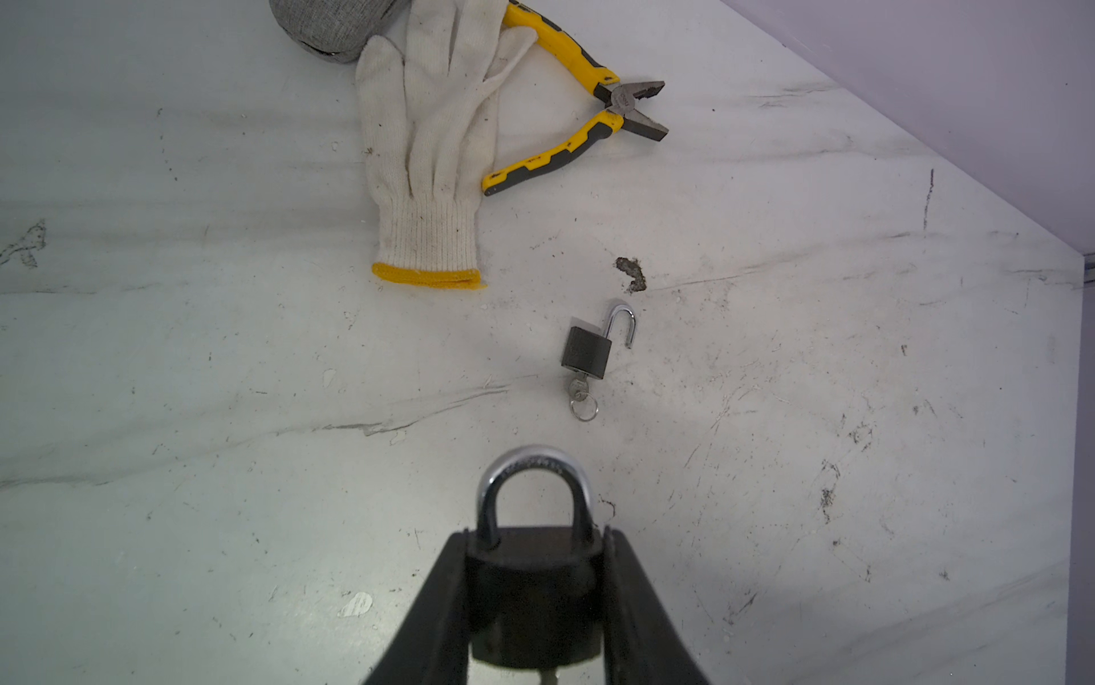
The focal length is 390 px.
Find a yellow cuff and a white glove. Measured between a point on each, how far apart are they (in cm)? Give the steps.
Yellow cuff: at (465, 279), depth ≈ 26.2 cm
White glove: at (431, 98), depth ≈ 26.4 cm
Difference across the image ≈ 11.9 cm
Depth difference = 26.4 − 26.2 = 0.2 cm
Distance = √(difference across the image² + depth difference²) = √(11.9² + 0.2²) = 11.9 cm
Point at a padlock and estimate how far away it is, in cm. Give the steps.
Position in the image: (534, 569)
Opposite edges: (467, 558), (601, 558)
Span in pixels = 601 − 467 = 134 px
Physical span ≈ 2.8 cm
Distance from the camera = focal length × physical span ÷ span in pixels = 390 × 2.8 ÷ 134 = 8.1 cm
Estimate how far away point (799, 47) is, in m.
0.384
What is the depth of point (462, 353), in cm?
26.4
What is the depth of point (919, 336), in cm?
38.7
